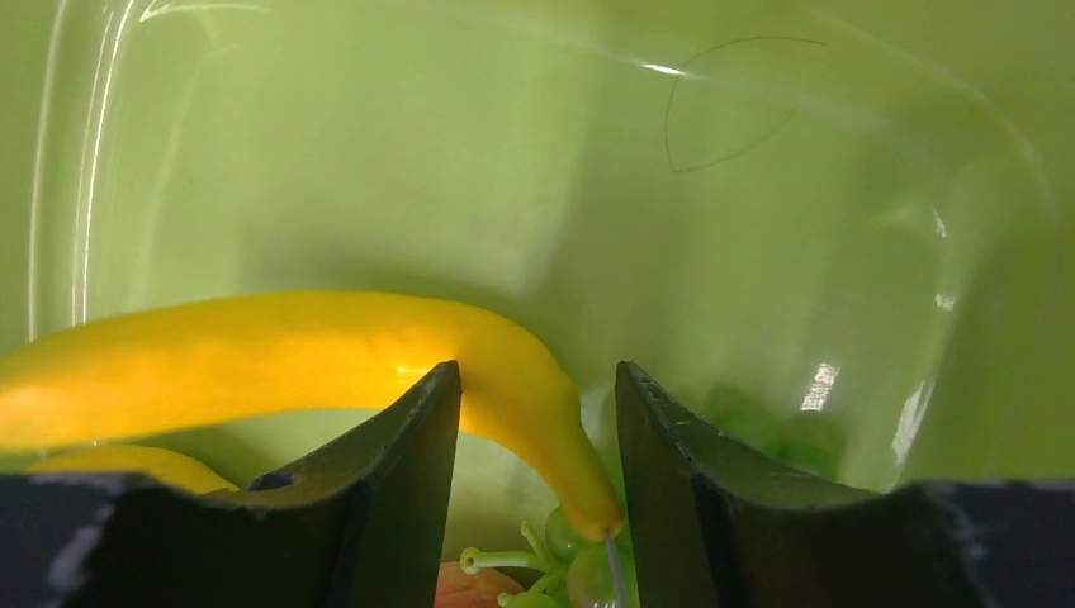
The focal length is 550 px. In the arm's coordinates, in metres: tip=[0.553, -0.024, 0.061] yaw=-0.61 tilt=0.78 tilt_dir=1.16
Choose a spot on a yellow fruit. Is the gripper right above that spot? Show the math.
Yellow fruit: pixel (184, 366)
Where the gripper would land: (539, 373)
Error right in the picture: about -0.085 m
Error up in the picture: about 0.005 m
Picture right, in the arm's axes = (cos(yaw), sin(yaw)) = (cos(-0.61), sin(-0.61)) = (0.820, -0.573)
Picture up, in the arm's axes = (-sin(yaw), cos(yaw)) = (0.573, 0.820)
Move = error right * picture right + error up * picture up = -0.085 * (0.820, -0.573) + 0.005 * (0.573, 0.820) = (-0.067, 0.053) m
Target = tip + move = (0.553, -0.024) + (-0.067, 0.053) = (0.486, 0.029) m
Length of the move = sqrt((-0.067)^2 + 0.053^2) = 0.085 m
Lined up (within 0.02 m)? 0.085 >= 0.02, so no
